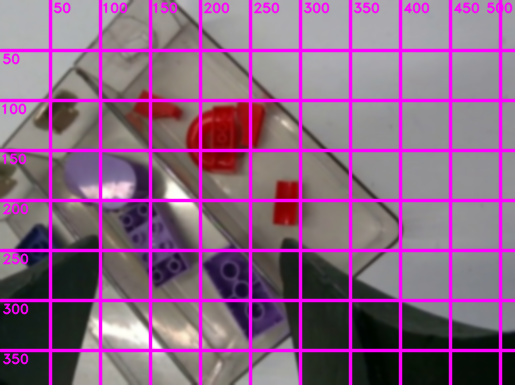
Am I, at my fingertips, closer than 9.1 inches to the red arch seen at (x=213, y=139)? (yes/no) yes
